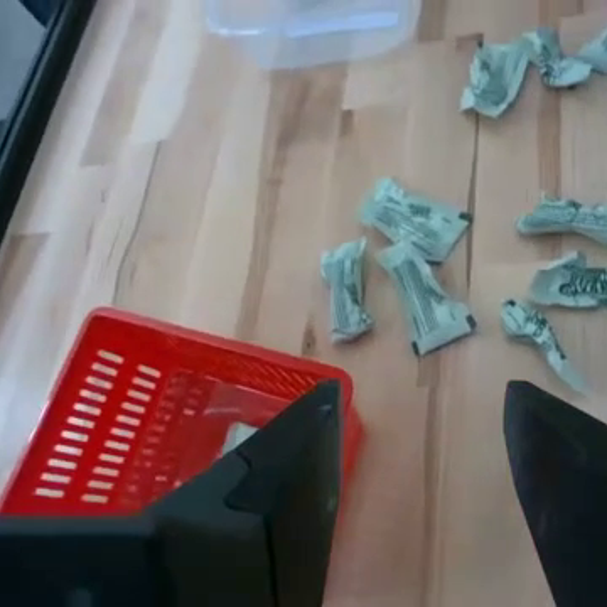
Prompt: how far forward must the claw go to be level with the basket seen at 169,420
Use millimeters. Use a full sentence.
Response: Ignoring sideways offset, the basket seen at 169,420 is ahead of the fingertips along the approach axis by 161 millimeters.

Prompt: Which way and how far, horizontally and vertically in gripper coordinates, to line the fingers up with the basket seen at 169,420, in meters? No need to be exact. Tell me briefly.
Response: Go 0.12 meters left and 0.10 meters down.

